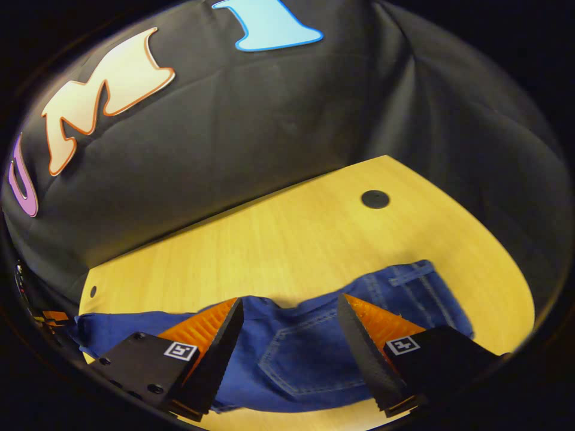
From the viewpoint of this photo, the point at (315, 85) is 10.5 in away.
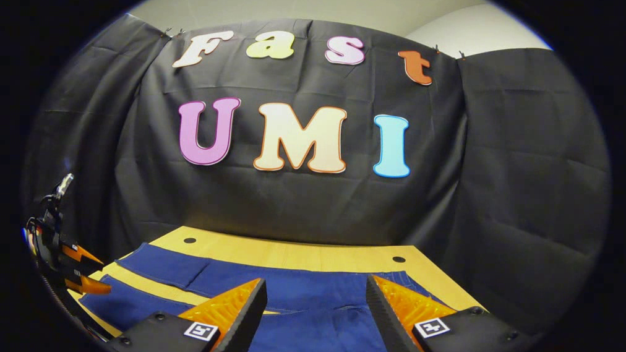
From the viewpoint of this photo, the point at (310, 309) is 14.2 in away.
